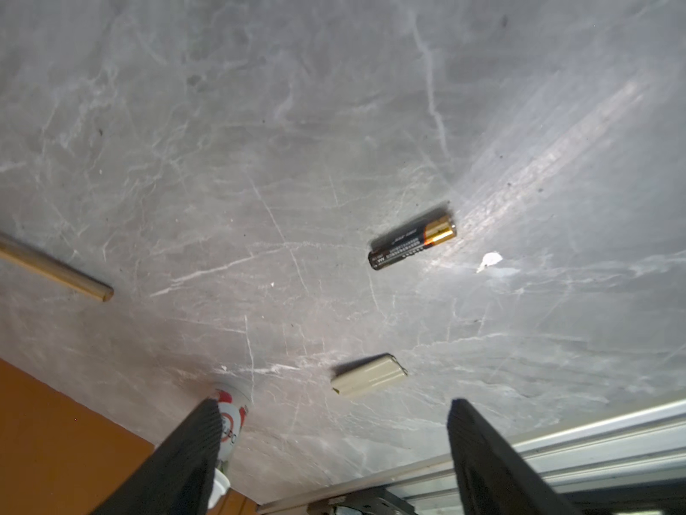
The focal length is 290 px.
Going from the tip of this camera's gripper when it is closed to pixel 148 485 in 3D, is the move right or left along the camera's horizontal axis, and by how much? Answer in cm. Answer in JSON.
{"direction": "left", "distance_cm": 3.8}

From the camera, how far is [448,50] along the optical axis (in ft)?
0.322

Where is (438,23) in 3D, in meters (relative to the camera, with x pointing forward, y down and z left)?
(0.095, -0.073, -0.032)

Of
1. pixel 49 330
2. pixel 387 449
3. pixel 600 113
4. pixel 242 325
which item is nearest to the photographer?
pixel 600 113

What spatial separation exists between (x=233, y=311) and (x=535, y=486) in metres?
0.201

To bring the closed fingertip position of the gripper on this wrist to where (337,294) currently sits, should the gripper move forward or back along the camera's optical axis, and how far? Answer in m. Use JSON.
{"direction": "forward", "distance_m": 0.084}

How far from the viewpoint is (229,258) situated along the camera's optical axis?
187mm

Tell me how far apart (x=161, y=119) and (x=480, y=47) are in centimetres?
14.5

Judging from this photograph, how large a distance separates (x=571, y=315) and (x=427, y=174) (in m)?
0.100

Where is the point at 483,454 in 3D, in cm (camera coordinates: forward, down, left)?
(7.8, 4.8, -3.7)

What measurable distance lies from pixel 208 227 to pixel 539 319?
0.629 ft

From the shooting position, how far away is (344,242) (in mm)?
156

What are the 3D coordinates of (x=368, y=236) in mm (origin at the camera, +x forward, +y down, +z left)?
(150, -10, -13)

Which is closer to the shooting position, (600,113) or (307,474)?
(600,113)

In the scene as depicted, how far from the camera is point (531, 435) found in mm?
209

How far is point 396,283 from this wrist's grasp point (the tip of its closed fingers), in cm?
8.2

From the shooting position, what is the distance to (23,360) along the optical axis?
1.474 feet

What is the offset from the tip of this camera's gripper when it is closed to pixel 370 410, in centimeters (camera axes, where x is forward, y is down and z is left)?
(15.4, 7.3, -2.5)

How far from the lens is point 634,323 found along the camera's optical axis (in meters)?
0.139

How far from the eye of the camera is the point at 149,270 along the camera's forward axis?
218 millimetres

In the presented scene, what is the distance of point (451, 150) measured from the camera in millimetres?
116

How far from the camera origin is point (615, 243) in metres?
0.120

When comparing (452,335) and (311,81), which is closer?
(311,81)

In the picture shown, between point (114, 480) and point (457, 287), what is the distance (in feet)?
2.171

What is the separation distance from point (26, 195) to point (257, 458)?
14.93 inches

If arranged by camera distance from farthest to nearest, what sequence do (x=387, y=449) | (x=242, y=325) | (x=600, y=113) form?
1. (x=387, y=449)
2. (x=242, y=325)
3. (x=600, y=113)

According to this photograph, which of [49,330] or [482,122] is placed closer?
[482,122]
